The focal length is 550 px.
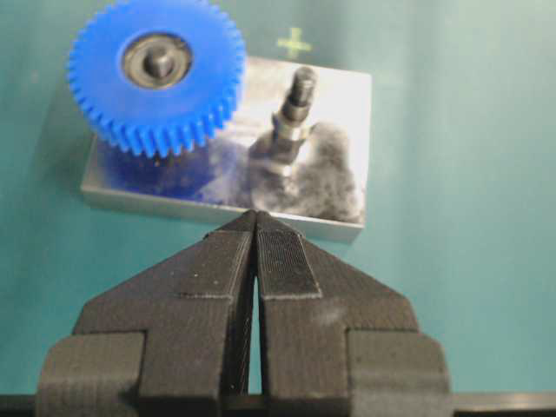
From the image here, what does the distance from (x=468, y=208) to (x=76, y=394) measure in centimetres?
28.9

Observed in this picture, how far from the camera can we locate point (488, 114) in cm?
35.1

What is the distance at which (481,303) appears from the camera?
298 millimetres

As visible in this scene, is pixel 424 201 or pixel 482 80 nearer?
pixel 424 201

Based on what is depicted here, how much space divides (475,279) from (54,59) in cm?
27.8

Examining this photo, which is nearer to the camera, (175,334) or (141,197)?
(175,334)

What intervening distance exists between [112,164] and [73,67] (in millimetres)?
55

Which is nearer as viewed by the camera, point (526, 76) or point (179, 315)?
point (179, 315)

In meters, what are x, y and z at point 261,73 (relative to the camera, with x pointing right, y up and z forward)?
(-0.003, 0.076, 0.321)

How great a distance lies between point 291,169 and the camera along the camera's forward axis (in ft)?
0.972

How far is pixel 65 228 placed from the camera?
0.960 ft

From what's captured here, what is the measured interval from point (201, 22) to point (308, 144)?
0.087 metres

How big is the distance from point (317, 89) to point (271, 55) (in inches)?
2.01

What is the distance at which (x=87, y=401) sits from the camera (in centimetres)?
7.0

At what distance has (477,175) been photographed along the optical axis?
1.087 ft

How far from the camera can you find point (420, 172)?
0.328 m

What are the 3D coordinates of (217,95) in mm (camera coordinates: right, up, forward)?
(-22, 49, 248)

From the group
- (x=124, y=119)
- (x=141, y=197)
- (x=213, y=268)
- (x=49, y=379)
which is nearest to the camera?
(x=49, y=379)

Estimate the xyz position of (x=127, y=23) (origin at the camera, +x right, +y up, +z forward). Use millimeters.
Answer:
(-68, 87, 265)

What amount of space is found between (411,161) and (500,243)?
6.9 centimetres

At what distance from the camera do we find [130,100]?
247 mm

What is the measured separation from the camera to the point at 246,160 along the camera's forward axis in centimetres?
29.6

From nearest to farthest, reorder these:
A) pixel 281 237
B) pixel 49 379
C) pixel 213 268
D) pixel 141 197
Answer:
1. pixel 49 379
2. pixel 213 268
3. pixel 281 237
4. pixel 141 197
